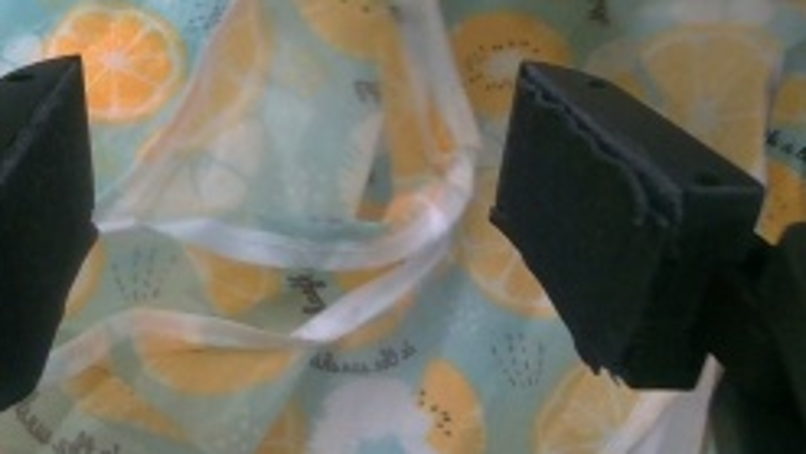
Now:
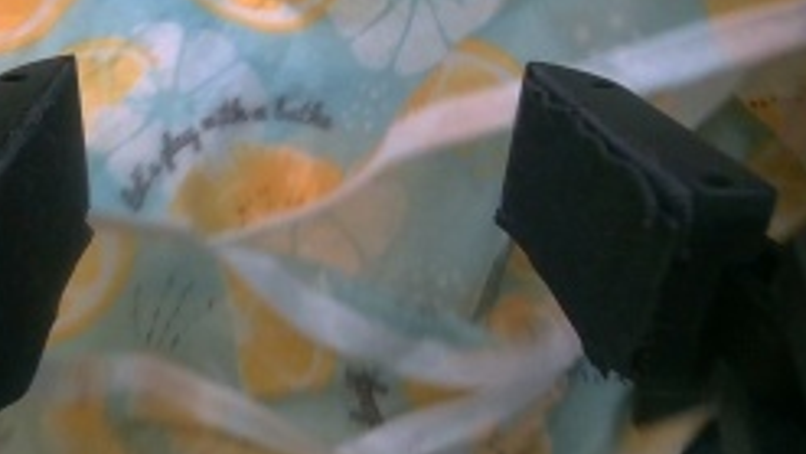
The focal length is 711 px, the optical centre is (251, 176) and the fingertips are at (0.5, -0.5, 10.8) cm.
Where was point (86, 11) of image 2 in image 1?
[182, 100]
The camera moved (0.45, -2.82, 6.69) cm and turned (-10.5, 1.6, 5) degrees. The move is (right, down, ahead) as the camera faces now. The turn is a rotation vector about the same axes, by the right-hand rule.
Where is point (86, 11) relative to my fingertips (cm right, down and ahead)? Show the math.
Same point in image 1: (182, 100)
Lens distortion: small
Without the rotation = (182, 100) rotated by (10.5, -1.6, -5) degrees = (146, -29)
Disparity in x = 146 − 86 = 60 px
Pixels from centre = 146 − 251 = -105 px
Depth = (focal length × move right − pixels from centre × move ahead) ÷ disparity = (711 × 0.45 − (-105) × 6.69) ÷ 60 = (319.95 − (-702.45)) ÷ 60 = 1022.4 ÷ 60 = 17.0 cm
Right of the camera = (x − centre x) × depth ÷ focal length = (86 − 251) × 17.0 ÷ 711 = -3.9 cm
Down from the camera = (y − centre y) × depth ÷ focal length = (11 − 176) × 17.0 ÷ 711 = -3.9 cm
Offset = (right, down, depth) − fingertips = (-3.9, -3.9, 17.0) − (0.5, -0.5, 10.8) = (-4.4, -3.4, 6.2) cm
Between the fingers? no
